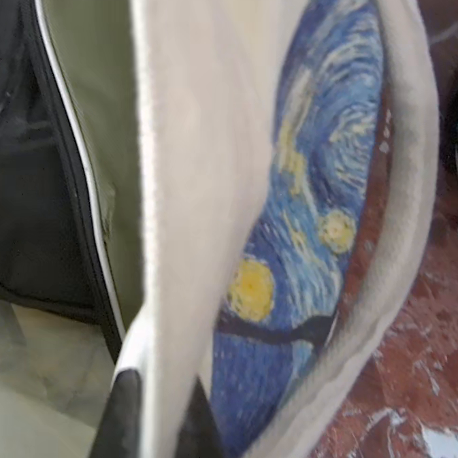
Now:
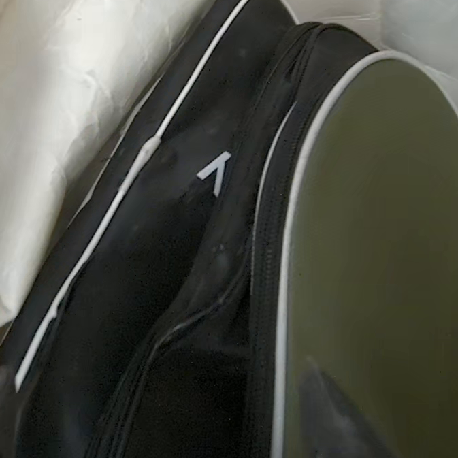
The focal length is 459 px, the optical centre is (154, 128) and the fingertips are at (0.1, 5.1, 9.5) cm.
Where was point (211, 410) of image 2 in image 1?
[40, 169]
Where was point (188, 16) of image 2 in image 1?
out of view
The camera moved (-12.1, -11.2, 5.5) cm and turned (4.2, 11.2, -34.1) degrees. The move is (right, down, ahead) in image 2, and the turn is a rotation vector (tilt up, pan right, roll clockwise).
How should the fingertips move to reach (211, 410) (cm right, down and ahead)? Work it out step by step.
In image 1: (40, 169)
Lens distortion: small
With the camera's turn undone = (40, 169) rotated by (-4.2, -11.2, 34.1) degrees = (-71, 101)
Parallax in y = 101 - 410 = -309 px
Pixels from centre = 101 - 128 = -27 px
Depth = (focal length * move down - pixels from centre * move ahead) / parallax = (459 * (-11.2) - (-27) * 5.5) / (-309) = (-5140.8 - (-148.5)) / (-309) = -4992.3 / (-309) = 16.2 cm
Right of the camera: about 2.0 cm
Down from the camera: about 9.4 cm
Offset = (right, down, depth) - fingertips = (2.0, 9.4, 16.2) - (0.1, 5.1, 9.5) = (1.9, 4.3, 6.7) cm
Between the fingers? no
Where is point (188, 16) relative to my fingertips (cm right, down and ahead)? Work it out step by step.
In image 1: out of view, so can't triangulate
Estimated depth: about 22.7 cm
Right of the camera: about 1.7 cm
Down from the camera: about -5.1 cm
Offset = (right, down, depth) - fingertips = (1.7, -5.1, 22.7) - (0.1, 5.1, 9.5) = (1.6, -10.2, 13.2) cm
Between the fingers? no
